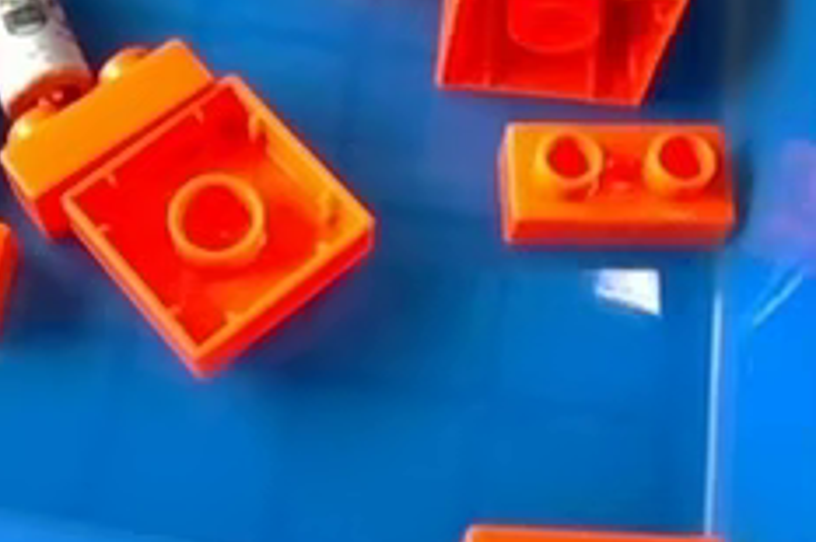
Which way would a fan aimed from the orange brick @ column 579, row 183 at the battery @ column 36, row 61 push the air, left or right as seen by the camera?
Left.
From the camera's view, is the claim 'the battery @ column 36, row 61 is not right of the orange brick @ column 579, row 183' mistaken?
No.
